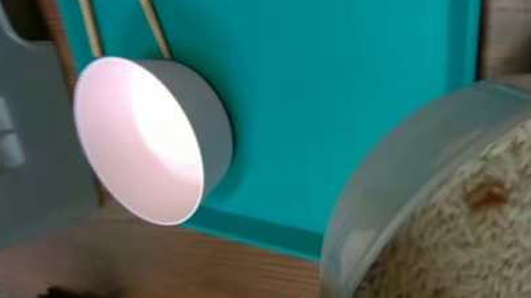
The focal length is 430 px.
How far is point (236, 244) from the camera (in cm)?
35.8
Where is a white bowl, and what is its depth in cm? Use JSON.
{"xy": [153, 127], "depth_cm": 32.7}
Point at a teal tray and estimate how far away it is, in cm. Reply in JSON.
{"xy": [325, 53], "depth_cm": 25.1}
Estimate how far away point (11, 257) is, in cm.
59.0
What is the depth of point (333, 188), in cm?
28.5
